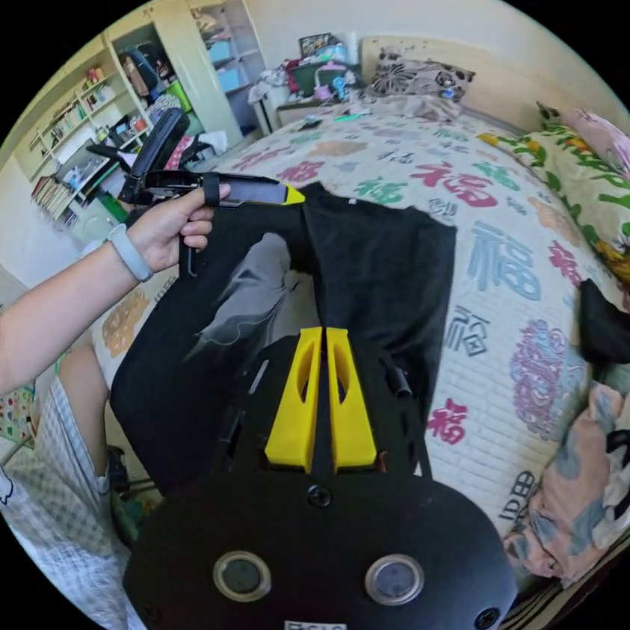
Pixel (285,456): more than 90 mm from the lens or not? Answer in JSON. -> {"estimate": false}
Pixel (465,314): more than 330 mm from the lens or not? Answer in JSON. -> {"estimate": false}
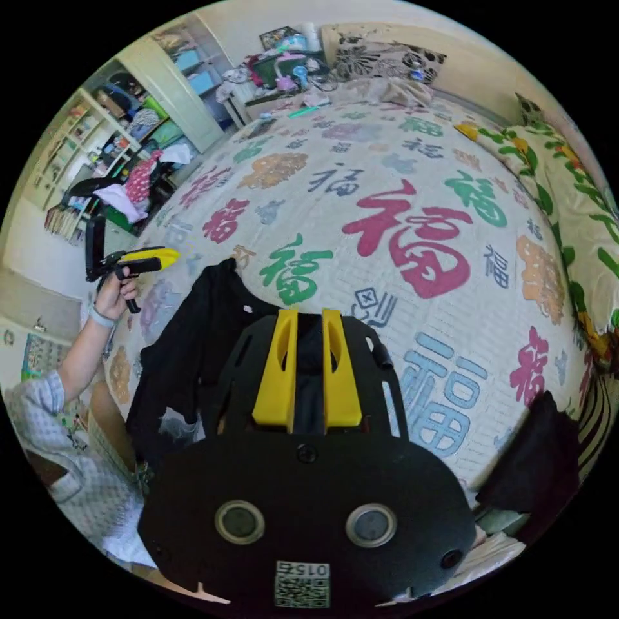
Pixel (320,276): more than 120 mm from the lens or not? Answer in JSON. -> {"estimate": true}
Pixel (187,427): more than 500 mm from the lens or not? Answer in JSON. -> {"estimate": false}
